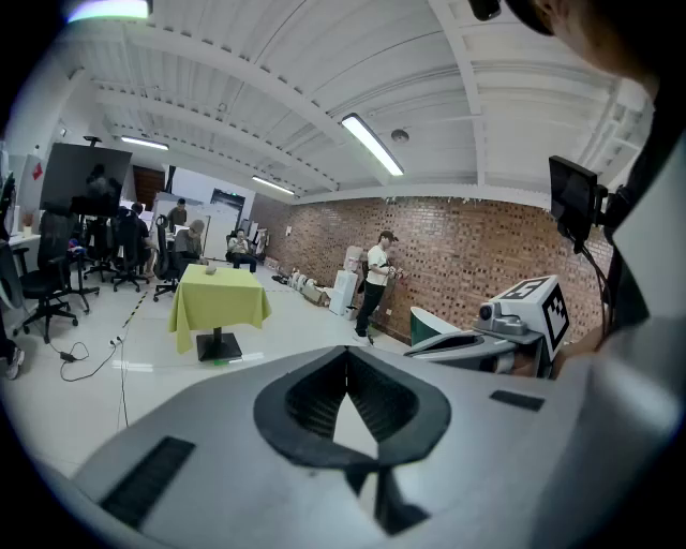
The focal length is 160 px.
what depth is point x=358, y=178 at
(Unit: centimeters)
340.9 cm.
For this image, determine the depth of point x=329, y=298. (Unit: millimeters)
3321 mm.
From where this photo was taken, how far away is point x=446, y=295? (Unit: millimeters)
2131 mm.
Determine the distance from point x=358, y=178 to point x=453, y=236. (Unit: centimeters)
242.4 cm.
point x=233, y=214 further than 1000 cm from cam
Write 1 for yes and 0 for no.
0
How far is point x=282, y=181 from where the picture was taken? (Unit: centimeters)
439.8 cm.
